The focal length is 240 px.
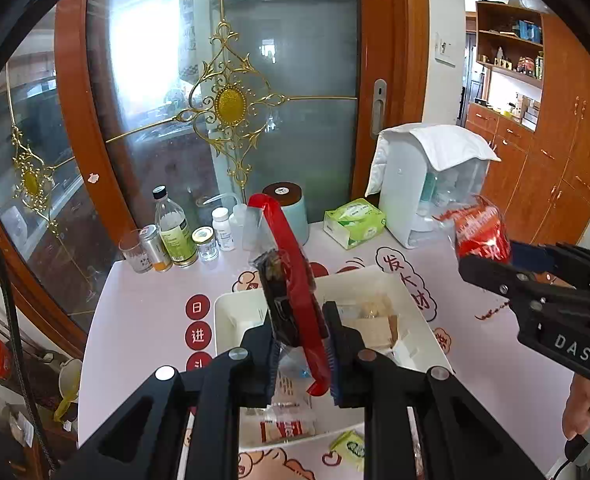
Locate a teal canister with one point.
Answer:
[289, 210]

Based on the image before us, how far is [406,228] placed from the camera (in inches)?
20.43

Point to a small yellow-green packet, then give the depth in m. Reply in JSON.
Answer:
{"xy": [350, 448], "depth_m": 0.235}

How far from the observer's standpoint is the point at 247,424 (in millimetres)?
278

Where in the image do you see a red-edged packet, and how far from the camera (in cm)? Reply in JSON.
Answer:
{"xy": [290, 280], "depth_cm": 8.0}

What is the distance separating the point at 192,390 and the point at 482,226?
177 mm

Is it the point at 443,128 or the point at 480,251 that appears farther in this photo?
the point at 443,128

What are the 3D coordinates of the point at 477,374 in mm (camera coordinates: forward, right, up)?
(302, 344, -249)

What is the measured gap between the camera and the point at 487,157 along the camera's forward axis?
412 mm

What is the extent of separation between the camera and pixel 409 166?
45.4 centimetres

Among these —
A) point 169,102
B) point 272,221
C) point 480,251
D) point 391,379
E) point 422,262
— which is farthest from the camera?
point 422,262

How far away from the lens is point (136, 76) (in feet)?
1.092

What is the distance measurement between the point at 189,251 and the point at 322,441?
1.559ft

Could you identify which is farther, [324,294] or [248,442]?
[324,294]

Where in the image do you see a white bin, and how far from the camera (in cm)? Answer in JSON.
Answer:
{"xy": [381, 274], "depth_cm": 42.4}

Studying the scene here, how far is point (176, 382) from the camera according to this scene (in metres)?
0.060

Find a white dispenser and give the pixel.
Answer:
(428,186)

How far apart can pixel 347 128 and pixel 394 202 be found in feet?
0.713

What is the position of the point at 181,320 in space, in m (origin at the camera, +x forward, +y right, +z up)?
(0.432, -0.231, -0.161)

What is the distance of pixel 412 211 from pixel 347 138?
246mm

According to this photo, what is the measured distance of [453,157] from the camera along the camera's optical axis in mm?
393

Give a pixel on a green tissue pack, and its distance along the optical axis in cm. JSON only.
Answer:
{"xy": [353, 221], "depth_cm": 55.0}

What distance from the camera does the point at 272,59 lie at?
401 mm
